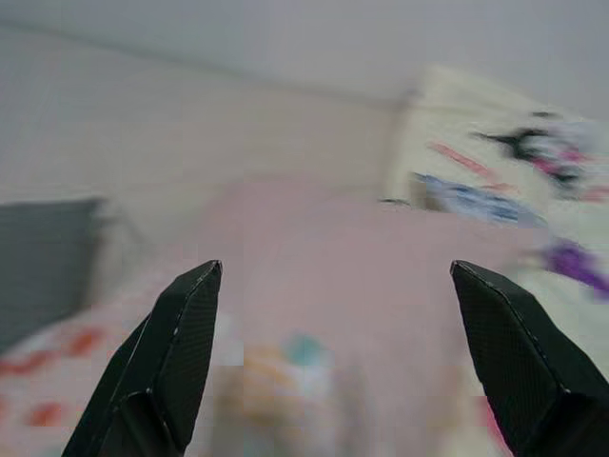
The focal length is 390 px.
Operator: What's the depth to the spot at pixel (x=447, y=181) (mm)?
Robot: Roughly 671 millimeters.
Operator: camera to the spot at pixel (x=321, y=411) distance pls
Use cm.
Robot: It's 22.7 centimeters away.
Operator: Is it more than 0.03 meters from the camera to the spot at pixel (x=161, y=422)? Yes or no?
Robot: yes
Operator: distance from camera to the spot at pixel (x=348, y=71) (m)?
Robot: That's 0.853 meters.
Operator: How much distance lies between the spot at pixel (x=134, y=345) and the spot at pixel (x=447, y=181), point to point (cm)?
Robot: It's about 66.5 centimeters.
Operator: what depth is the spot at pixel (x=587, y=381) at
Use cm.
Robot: About 6.8 centimeters from the camera.
